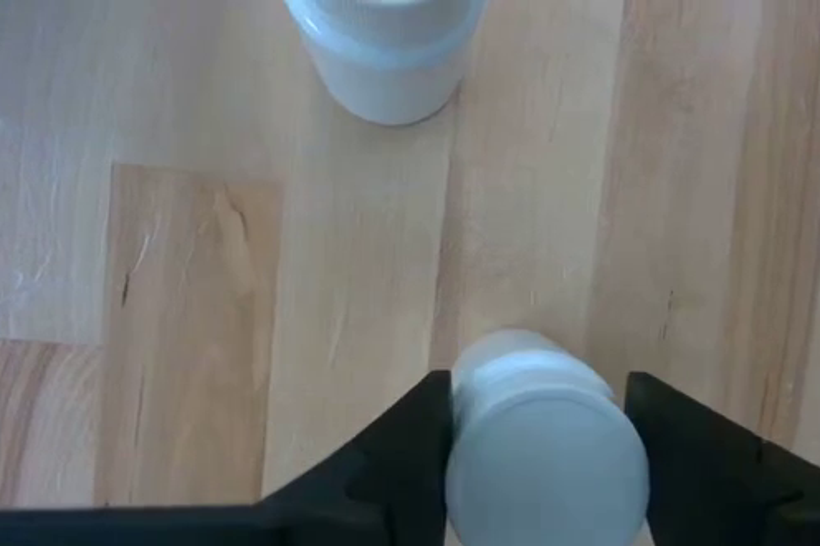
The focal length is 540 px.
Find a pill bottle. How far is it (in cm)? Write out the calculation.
Pixel: (546, 482)
Endpoints: (450, 454), (648, 466)
Apparent span = sqrt((648 - 450)^2 + (466 - 454)^2) = 198 px
True span ≈ 3.3 cm
Distance from the camera = focal length * true span / apparent span = 540 * 3.3 / 198 = 9.0 cm
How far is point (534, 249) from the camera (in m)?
0.171
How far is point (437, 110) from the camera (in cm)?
15.6
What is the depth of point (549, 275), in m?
0.173
